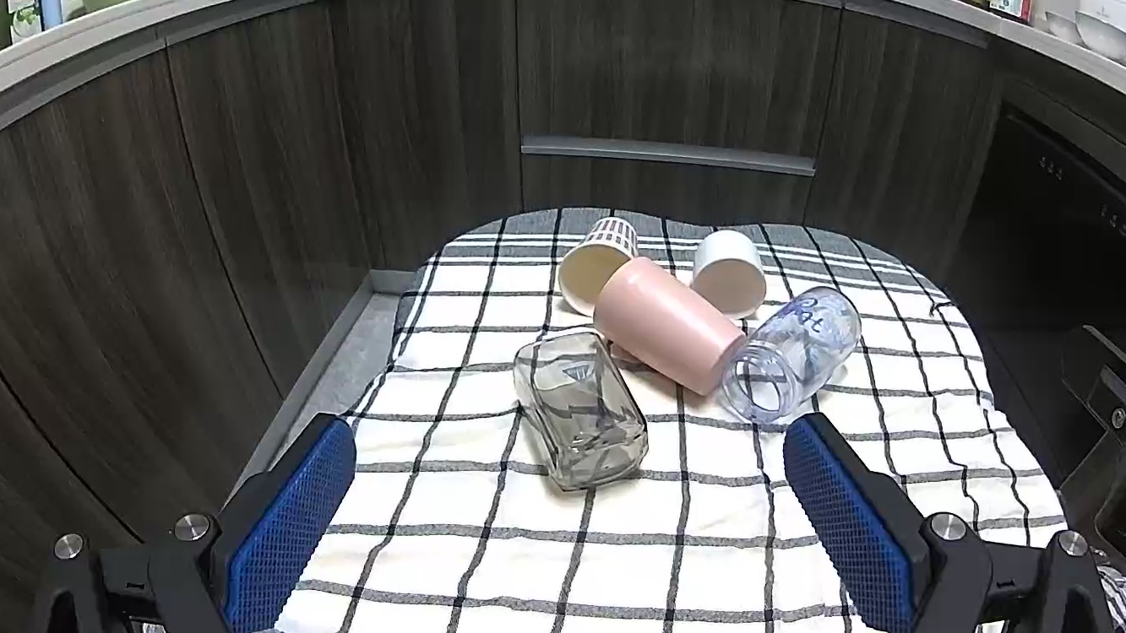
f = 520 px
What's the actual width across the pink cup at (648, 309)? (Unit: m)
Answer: 0.066 meters.
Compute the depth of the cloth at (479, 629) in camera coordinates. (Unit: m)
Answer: 0.235 meters.
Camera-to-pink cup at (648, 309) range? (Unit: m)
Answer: 0.388 meters.
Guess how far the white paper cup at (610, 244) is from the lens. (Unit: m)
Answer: 0.444 meters.
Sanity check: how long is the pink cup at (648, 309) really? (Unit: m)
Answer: 0.110 meters.
